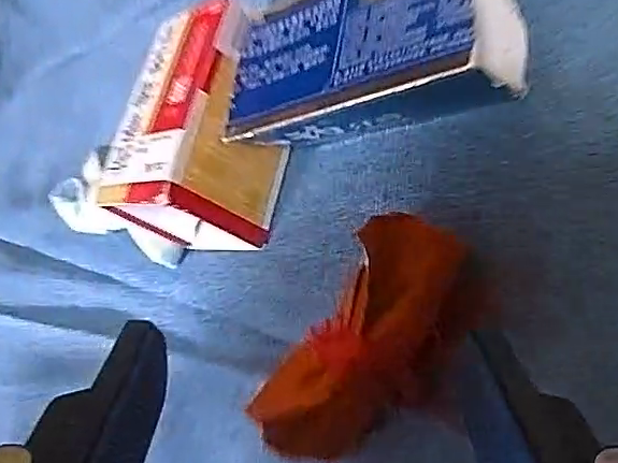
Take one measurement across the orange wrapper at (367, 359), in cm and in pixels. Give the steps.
Physical size ≈ 6.7 cm
Edge pixels: (304, 458), (448, 233)
Apparent size = sqrt((448 - 304)^2 + (458 - 233)^2) = 267 px
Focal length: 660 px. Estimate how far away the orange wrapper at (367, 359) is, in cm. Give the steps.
Depth = focal length * physical size / apparent size = 660 * 6.7 / 267 = 16.6 cm
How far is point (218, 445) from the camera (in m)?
0.195
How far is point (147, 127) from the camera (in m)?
0.226
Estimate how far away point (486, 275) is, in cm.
16.6
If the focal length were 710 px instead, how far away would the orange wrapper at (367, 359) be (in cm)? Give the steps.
Depth = focal length * physical size / apparent size = 710 * 6.7 / 267 = 17.8 cm
